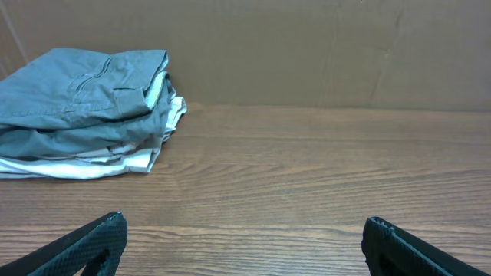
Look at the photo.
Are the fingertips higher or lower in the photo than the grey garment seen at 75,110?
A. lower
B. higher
A
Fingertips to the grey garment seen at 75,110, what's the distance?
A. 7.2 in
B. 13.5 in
B
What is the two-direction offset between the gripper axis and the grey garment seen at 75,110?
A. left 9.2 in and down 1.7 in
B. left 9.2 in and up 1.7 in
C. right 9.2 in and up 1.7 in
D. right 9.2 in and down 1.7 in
A
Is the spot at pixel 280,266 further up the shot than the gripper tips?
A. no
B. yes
A
